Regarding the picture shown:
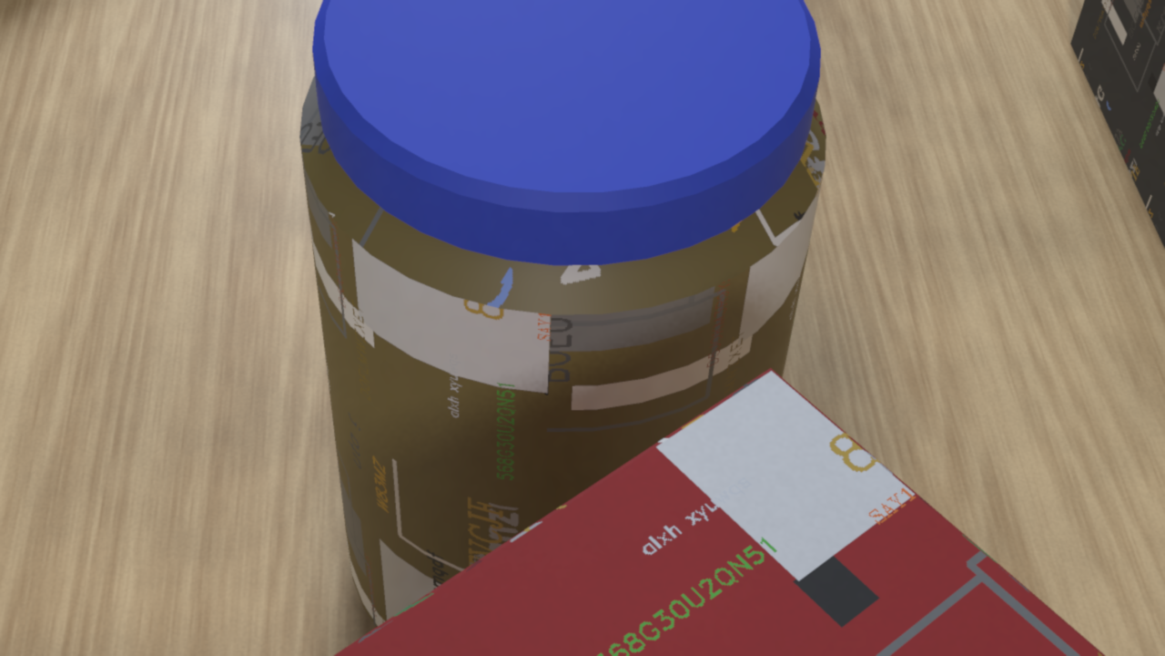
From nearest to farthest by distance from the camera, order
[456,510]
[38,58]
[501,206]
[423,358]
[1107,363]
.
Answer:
[501,206] < [423,358] < [456,510] < [1107,363] < [38,58]

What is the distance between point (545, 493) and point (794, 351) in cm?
14.6

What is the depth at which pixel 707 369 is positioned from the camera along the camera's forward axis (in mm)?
268

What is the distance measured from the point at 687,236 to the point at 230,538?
0.166 meters

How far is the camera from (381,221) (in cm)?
25.4

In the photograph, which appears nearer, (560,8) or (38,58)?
(560,8)

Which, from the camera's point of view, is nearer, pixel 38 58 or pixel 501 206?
pixel 501 206

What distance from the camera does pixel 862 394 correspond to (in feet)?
1.327

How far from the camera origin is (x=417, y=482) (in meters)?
0.291

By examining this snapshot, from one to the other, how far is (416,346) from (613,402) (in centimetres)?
3.3

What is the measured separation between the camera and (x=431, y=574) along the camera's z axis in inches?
12.24

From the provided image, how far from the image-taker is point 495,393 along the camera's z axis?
26.3 centimetres

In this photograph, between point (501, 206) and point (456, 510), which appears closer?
point (501, 206)

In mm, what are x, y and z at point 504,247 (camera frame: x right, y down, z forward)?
(-11, -12, 243)

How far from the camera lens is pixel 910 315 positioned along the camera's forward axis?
42.3cm

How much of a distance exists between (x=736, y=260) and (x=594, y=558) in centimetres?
9.5

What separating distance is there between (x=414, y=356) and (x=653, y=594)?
0.352 ft

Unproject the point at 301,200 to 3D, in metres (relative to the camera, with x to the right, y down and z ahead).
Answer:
(-0.075, -0.034, 0.442)

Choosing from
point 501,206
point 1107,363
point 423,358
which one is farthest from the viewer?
point 1107,363

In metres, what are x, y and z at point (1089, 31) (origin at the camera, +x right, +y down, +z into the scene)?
(0.149, -0.087, 0.485)

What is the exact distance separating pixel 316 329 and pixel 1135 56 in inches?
9.27

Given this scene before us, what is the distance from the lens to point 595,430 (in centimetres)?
26.9

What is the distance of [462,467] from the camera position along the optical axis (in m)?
0.281
